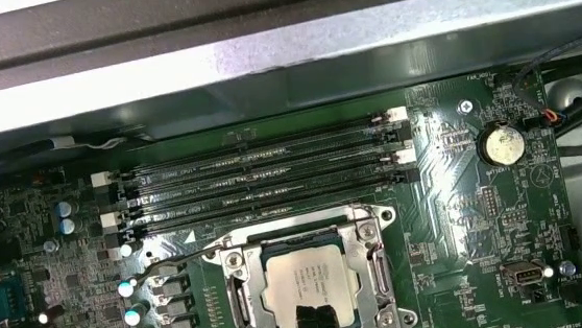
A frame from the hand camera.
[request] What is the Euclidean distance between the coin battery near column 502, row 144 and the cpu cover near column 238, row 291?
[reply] About 15.5 centimetres apart.
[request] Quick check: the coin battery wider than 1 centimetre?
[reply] Yes.
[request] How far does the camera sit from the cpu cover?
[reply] It's roughly 21.2 centimetres from the lens.
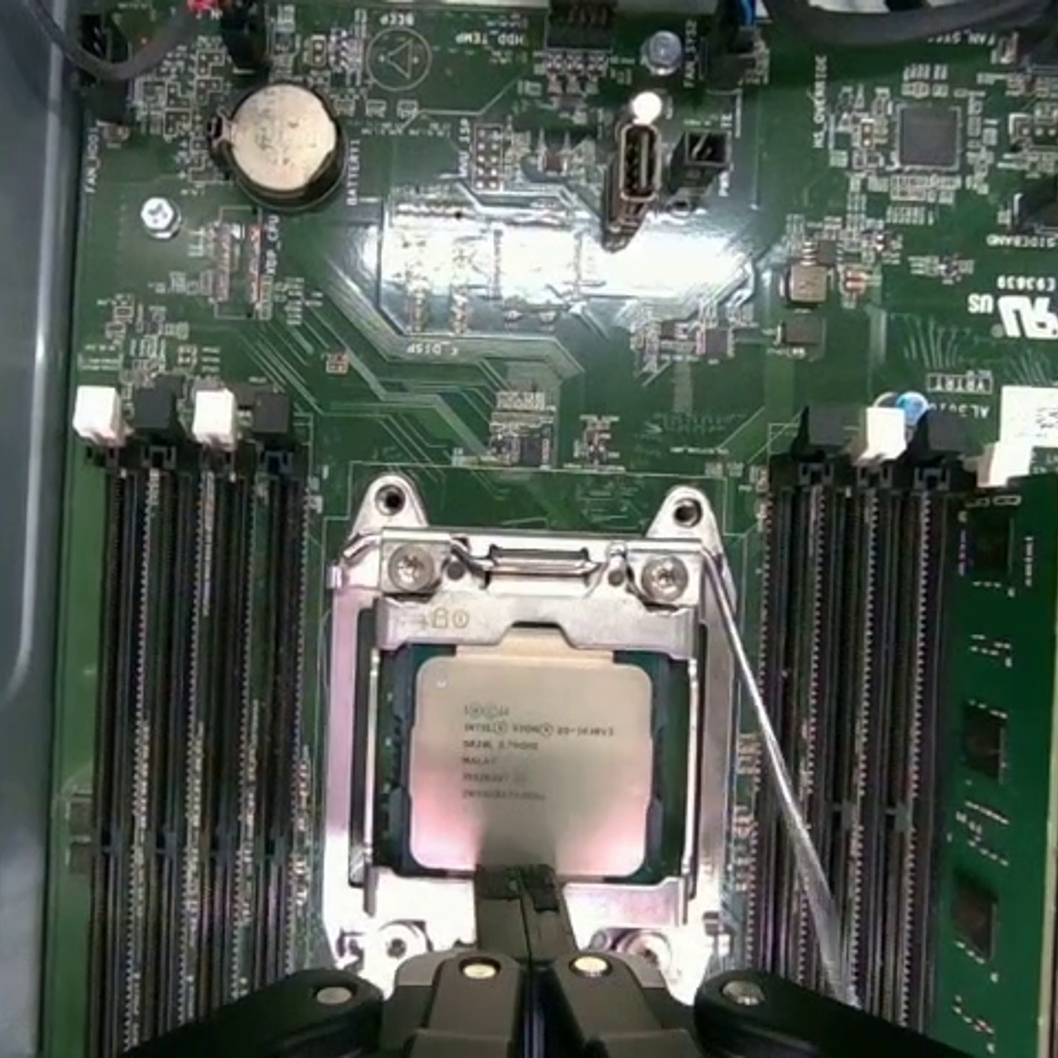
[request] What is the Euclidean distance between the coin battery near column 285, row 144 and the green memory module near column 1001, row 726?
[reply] About 16.1 centimetres apart.
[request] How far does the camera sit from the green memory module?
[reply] It's roughly 14.3 centimetres from the lens.
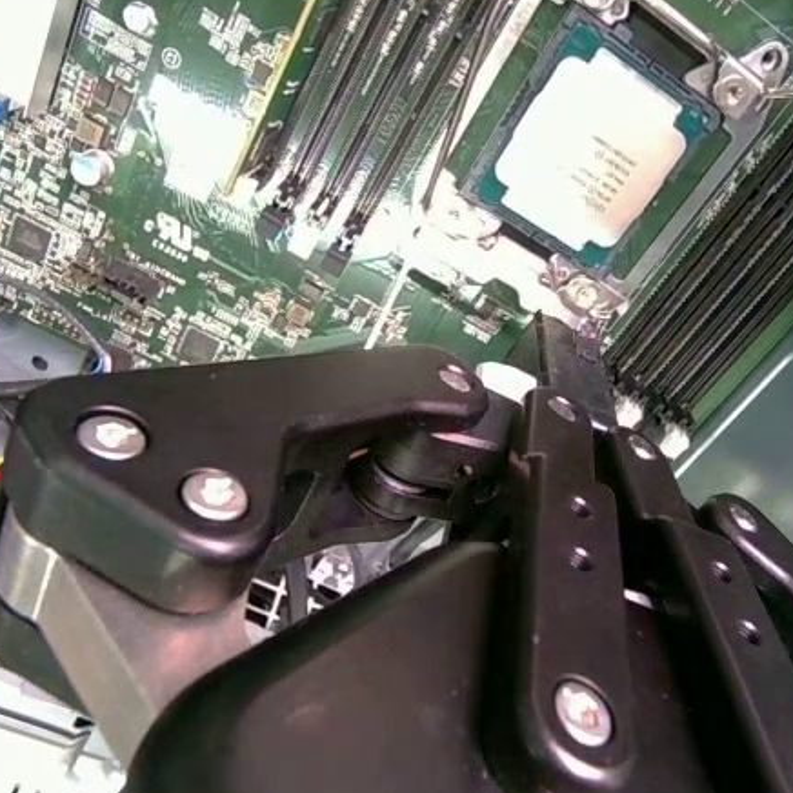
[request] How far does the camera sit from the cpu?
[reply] It's roughly 19.9 centimetres from the lens.
